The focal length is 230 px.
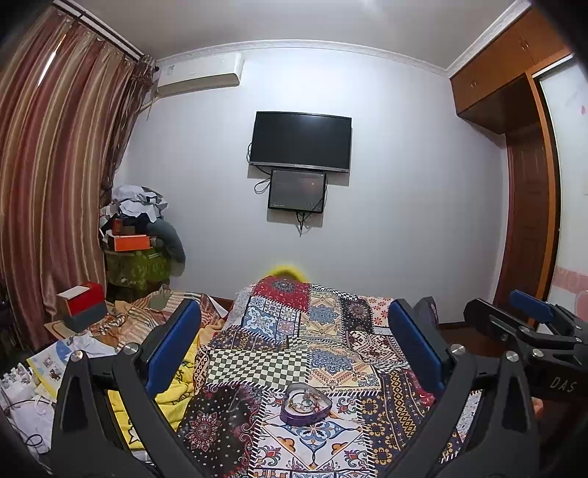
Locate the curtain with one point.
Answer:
(55, 183)

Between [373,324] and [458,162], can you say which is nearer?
[373,324]

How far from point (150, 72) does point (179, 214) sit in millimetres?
1583

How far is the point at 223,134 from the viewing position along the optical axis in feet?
5.375

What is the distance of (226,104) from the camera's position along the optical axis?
161.2 cm

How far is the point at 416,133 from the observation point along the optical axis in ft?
5.053

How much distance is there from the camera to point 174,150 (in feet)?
5.483

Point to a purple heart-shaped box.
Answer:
[305, 403]

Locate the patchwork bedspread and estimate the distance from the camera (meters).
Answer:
(323,353), 0.565 meters

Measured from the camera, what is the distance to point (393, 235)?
164.0 centimetres

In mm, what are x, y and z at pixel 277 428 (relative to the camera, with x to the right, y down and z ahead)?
(-31, 345, 297)

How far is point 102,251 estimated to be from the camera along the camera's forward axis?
50.49 inches

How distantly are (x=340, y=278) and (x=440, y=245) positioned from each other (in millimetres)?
911

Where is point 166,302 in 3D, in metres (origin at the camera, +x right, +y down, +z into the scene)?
(-0.703, 0.360, 1.055)

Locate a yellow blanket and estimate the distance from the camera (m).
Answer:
(176, 385), 0.429 m

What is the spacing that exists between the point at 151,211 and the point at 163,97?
3.987 feet

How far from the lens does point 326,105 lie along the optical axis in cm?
156.7

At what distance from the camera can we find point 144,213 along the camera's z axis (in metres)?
1.393

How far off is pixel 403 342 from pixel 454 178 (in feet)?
6.732

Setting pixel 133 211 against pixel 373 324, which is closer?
pixel 373 324

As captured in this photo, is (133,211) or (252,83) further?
(252,83)
